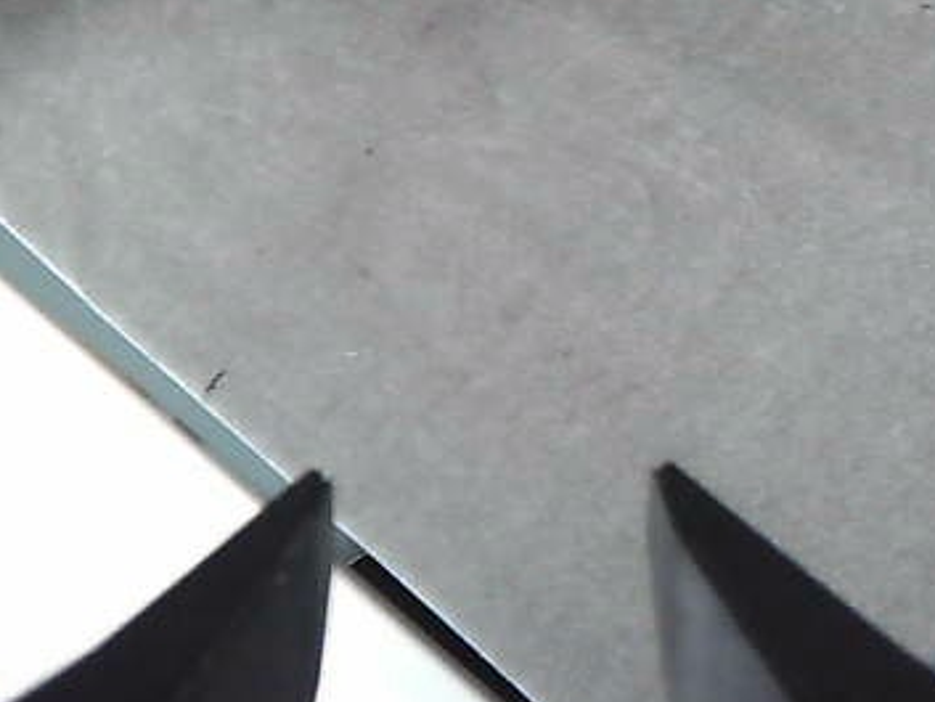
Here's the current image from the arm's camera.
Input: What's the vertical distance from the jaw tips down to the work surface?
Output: The drop is 20.8 cm.
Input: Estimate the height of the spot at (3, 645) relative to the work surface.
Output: It's 0.0 cm up.
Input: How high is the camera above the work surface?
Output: It's 32.6 cm up.
